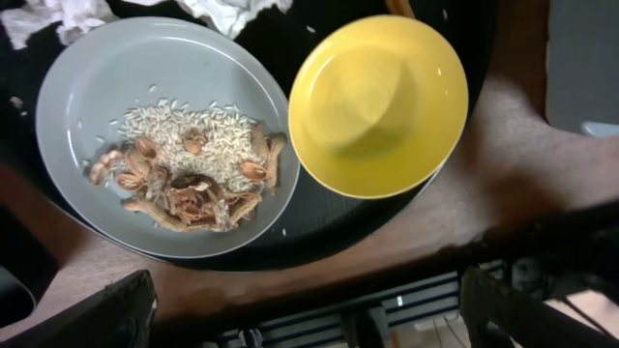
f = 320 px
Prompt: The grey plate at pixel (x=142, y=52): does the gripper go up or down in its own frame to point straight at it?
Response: up

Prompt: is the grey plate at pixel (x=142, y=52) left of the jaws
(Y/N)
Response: Y

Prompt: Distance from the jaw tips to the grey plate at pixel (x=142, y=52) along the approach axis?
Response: 155mm

